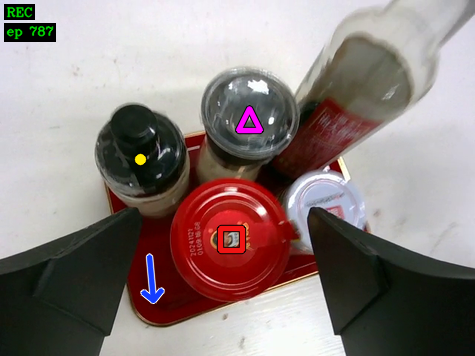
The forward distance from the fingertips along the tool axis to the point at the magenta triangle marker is 0.06 meters.
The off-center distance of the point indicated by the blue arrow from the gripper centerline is 0.07 meters to the left.
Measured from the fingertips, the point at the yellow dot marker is 0.06 meters away.
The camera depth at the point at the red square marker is 0.15 meters.
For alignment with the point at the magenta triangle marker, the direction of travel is right.
